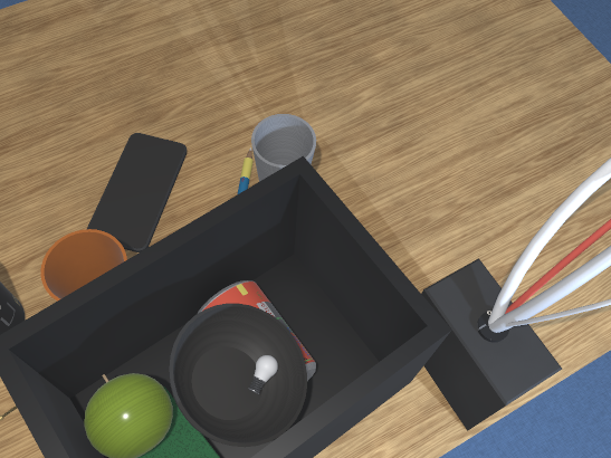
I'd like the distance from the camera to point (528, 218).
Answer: Point (528, 218) lies at roughly 0.761 meters from the camera.
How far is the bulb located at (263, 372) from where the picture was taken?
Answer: The camera sees the bulb located at (263, 372) at a depth of 0.567 meters.
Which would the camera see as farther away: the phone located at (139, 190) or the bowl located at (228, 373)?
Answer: Comparing the bowl located at (228, 373) and the phone located at (139, 190), the more distant object is the phone.
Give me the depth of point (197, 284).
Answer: Point (197, 284) appears at a camera distance of 0.619 meters.
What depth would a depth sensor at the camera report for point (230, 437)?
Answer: The distance from the camera to point (230, 437) is 0.530 meters.
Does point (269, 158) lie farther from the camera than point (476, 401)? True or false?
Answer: True.
